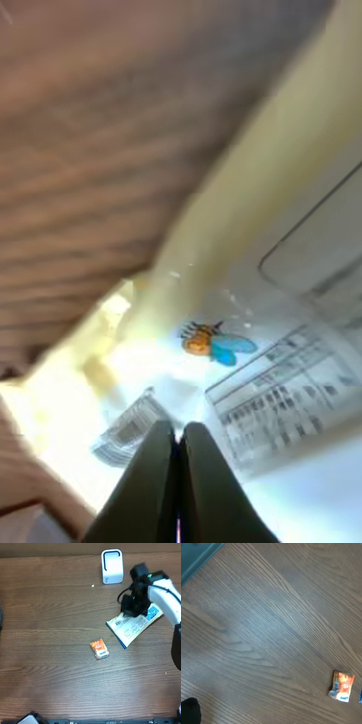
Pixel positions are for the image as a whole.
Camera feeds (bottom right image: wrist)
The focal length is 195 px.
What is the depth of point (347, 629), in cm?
51.0
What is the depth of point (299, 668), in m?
0.47
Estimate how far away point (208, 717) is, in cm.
39.7
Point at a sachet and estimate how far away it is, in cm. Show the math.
Position in the image: (343, 685)
Edges: (338, 700), (344, 672)
Apparent size = sqrt((344 - 338)**2 + (700 - 672)**2) = 29 px
True size ~ 7.3 cm
Distance = focal length * true size / apparent size = 195 * 7.3 / 29 = 49.1 cm
